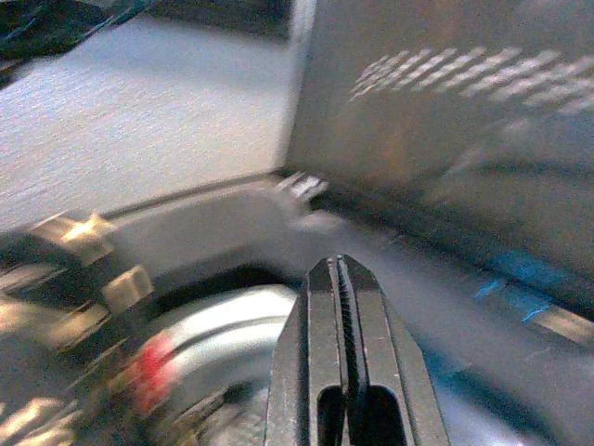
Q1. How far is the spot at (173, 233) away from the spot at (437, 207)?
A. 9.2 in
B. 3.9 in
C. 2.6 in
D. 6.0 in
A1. A

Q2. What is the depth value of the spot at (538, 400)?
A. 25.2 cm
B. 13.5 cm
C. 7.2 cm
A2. A

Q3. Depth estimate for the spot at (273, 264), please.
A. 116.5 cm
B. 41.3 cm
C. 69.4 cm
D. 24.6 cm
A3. B

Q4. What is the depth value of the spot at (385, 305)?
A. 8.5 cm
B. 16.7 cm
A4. A

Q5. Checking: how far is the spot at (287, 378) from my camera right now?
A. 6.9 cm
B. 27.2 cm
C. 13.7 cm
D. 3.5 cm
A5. A

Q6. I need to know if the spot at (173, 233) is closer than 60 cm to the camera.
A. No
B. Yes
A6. B

